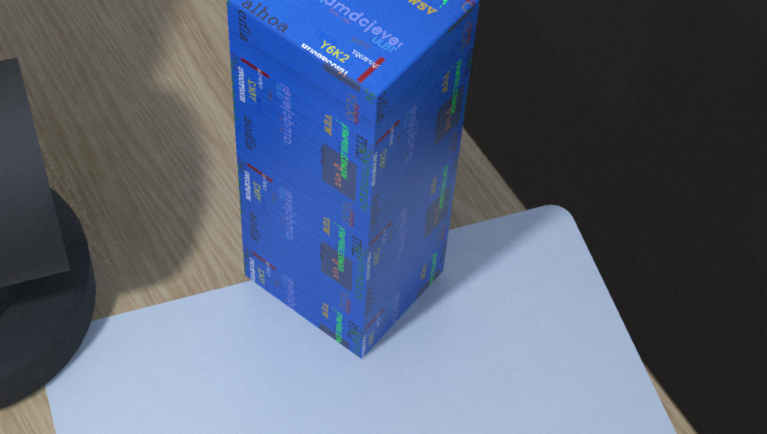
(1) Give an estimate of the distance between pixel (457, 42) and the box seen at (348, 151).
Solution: Straight line: 63 mm.
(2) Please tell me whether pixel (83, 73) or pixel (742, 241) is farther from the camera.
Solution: Pixel (742, 241) is more distant.
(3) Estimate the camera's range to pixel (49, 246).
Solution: Roughly 664 mm.
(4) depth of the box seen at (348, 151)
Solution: It's roughly 627 mm from the lens.
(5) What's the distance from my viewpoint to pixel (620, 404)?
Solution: Somewhere near 749 mm.
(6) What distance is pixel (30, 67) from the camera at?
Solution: 855 mm, roughly.
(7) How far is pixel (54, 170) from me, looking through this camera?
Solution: I'd estimate 816 mm.
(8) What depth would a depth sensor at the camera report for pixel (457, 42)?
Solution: Close to 624 mm.
